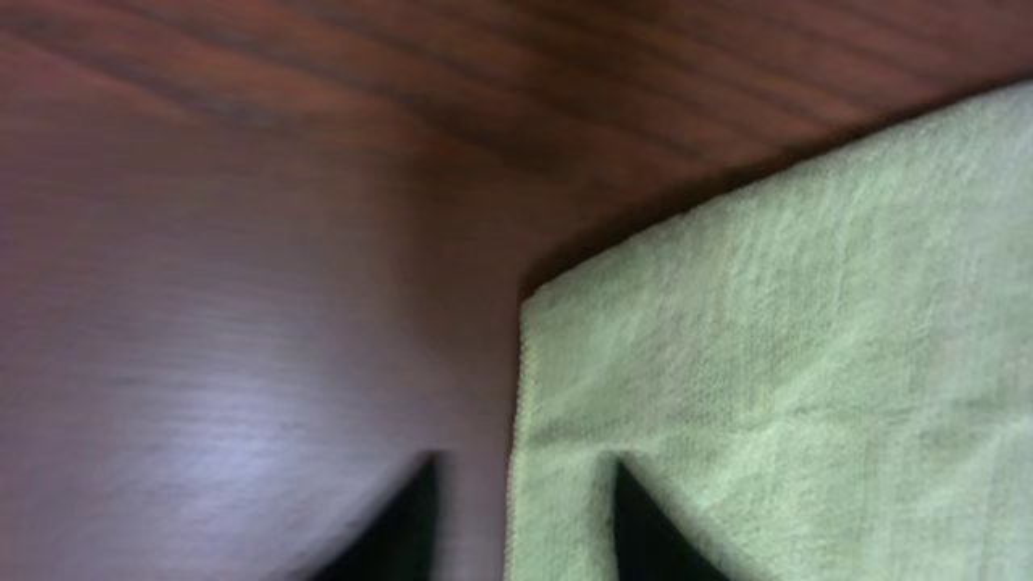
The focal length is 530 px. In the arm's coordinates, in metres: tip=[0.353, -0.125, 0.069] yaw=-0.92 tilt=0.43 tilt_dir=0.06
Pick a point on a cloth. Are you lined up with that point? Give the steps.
Cloth: at (780, 352)
Where the gripper would land: (458, 370)
Error right in the picture ≈ 0.120 m
Error up in the picture ≈ 0.002 m
Picture right, in the arm's axes = (cos(yaw), sin(yaw)) = (cos(-0.92), sin(-0.92)) = (0.606, -0.796)
Picture up, in the arm's axes = (-sin(yaw), cos(yaw)) = (0.796, 0.606)
Move = error right * picture right + error up * picture up = 0.120 * (0.606, -0.796) + 0.002 * (0.796, 0.606) = (0.074, -0.094) m
New position = tip + move = (0.353, -0.125) + (0.074, -0.094) = (0.427, -0.219) m
Distance to move = sqrt(0.074^2 + (-0.094)^2) = 0.120 m
Lined up (within 0.02 m)? 0.120 >= 0.02, so no
